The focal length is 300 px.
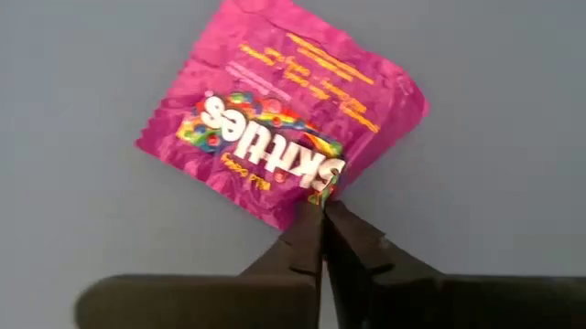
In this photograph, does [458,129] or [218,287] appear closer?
[218,287]

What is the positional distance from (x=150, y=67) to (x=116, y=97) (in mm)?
17

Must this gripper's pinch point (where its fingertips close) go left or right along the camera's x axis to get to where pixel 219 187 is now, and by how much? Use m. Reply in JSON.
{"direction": "left", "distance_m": 0.036}

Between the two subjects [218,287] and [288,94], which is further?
[288,94]

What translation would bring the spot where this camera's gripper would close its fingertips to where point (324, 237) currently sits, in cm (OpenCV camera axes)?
(-0.1, 0.3, -1.7)

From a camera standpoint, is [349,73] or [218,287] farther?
[349,73]

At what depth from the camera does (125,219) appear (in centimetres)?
11.1

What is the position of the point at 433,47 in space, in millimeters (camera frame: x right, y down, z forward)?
(48, -42, 102)

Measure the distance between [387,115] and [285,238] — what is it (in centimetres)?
5.5

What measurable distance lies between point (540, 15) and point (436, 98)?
4.4 centimetres

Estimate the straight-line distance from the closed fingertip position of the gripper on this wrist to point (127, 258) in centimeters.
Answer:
7.5

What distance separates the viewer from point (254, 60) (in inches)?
3.99

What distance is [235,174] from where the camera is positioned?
10.2cm

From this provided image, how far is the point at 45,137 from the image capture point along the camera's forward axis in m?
0.113

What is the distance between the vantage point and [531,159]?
0.100 metres

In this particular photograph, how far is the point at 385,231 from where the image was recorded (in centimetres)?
10.4

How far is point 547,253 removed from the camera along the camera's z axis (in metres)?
0.093

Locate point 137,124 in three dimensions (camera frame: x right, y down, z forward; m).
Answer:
(-0.059, -0.016, 0.110)

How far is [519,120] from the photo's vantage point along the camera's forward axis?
0.100 metres

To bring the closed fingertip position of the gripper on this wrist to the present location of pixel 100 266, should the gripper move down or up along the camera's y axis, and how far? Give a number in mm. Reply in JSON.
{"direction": "down", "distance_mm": 19}

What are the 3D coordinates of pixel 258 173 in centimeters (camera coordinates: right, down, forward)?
(-1.3, 0.2, 10.2)

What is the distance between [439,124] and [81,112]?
0.132m

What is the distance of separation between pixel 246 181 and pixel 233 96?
3.0cm

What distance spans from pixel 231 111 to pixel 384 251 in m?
0.067

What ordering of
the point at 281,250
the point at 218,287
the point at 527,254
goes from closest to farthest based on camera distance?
1. the point at 218,287
2. the point at 281,250
3. the point at 527,254

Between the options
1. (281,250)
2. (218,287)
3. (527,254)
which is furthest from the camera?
(527,254)

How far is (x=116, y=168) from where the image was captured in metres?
0.111
